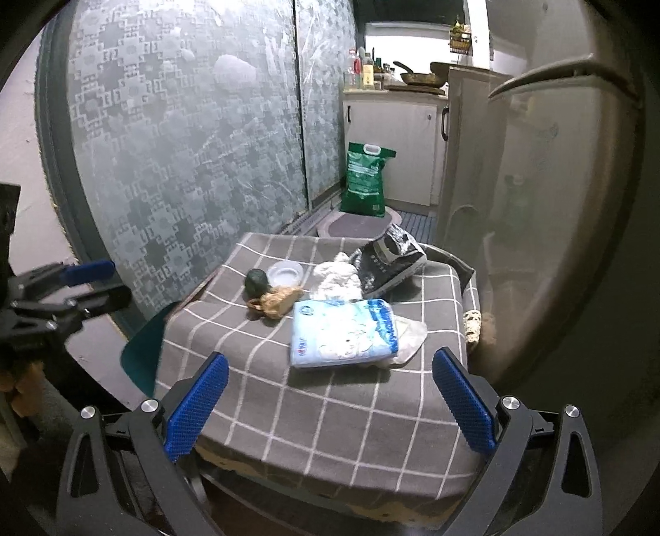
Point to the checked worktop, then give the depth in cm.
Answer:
(330, 433), 15.0 cm

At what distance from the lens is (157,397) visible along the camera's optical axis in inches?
6.92

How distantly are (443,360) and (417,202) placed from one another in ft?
4.85

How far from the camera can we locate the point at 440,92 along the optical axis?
96.2 centimetres

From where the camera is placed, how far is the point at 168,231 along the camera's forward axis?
55.3 centimetres

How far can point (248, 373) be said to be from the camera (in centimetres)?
17.7

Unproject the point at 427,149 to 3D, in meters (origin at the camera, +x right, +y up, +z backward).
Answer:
(0.539, 0.704, -1.177)

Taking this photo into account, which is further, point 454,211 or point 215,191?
point 215,191

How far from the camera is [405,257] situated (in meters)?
0.24

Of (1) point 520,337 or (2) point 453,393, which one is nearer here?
(2) point 453,393

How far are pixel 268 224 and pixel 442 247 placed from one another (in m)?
0.66

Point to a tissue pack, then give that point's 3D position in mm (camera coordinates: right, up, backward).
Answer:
(342, 331), at (9, -38, -176)

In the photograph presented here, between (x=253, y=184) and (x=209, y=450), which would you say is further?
(x=253, y=184)

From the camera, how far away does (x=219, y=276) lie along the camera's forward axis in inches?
10.73

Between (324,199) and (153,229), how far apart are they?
3.347ft

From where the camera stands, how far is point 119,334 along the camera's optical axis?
42.4 cm

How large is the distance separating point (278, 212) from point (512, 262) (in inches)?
36.60

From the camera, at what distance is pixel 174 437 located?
0.184 feet

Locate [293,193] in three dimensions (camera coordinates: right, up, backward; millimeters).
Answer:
(-154, 369, -1061)
